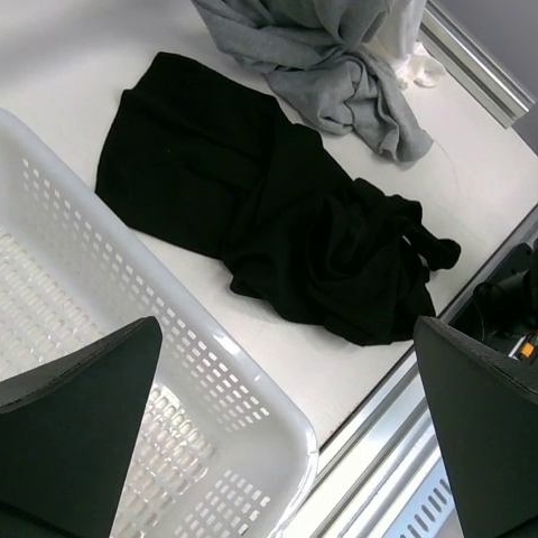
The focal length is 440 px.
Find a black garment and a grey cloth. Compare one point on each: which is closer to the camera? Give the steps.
Black garment: pixel (206, 168), depth ≈ 42.6 cm
Grey cloth: pixel (304, 44), depth ≈ 47.4 cm
Comparison: 42.6 < 47.4
Answer: black garment
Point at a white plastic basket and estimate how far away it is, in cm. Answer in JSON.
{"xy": [37, 269], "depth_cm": 36.5}
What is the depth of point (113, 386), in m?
0.11
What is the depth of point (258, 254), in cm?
38.6
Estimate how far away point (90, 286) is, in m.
0.35
